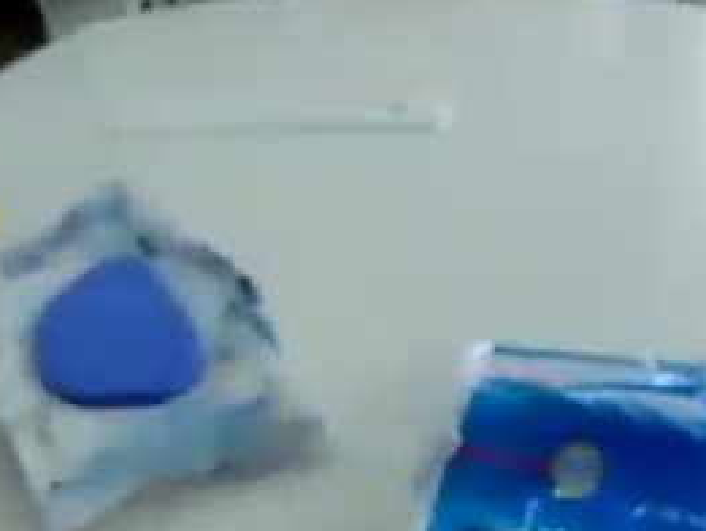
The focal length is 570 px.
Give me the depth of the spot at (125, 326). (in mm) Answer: 246 mm
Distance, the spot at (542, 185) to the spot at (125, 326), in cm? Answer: 25.1 cm
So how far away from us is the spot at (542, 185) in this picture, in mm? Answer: 337 mm
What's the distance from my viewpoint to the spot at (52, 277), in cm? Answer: 27.9 cm
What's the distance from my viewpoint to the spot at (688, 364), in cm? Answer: 21.6 cm
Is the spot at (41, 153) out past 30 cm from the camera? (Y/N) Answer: Y
